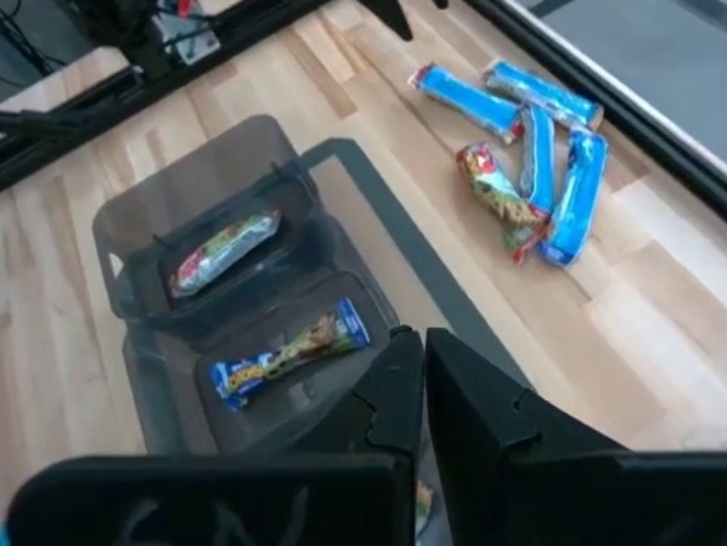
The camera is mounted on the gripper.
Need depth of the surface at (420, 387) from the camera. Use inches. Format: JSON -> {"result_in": 3.0}
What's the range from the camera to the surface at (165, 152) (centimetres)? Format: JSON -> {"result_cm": 60.2}
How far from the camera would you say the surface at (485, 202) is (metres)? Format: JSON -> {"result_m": 0.434}
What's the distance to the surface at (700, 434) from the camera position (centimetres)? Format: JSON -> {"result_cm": 32.7}
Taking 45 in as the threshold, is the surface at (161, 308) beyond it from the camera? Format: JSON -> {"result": false}
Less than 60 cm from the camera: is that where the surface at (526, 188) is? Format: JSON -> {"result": true}
